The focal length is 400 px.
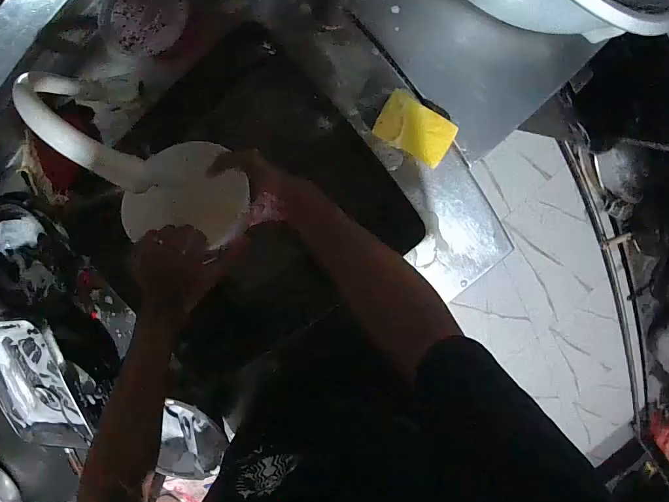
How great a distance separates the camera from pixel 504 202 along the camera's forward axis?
4.888ft

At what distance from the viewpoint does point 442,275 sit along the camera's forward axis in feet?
2.023

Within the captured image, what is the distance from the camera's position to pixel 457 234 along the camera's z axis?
59.2 centimetres

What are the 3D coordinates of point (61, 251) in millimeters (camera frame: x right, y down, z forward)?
(-447, 6, 556)

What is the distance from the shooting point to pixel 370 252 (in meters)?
0.468

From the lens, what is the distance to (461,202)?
22.65 inches

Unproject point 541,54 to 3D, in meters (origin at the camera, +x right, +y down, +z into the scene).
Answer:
(0.344, -0.290, 0.518)

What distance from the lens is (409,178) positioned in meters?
0.556

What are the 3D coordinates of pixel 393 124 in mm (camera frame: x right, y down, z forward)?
(81, -161, 504)

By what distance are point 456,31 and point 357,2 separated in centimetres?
14.6

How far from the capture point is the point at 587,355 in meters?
1.903

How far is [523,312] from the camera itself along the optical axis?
1.683 meters

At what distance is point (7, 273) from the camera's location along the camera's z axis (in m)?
0.524
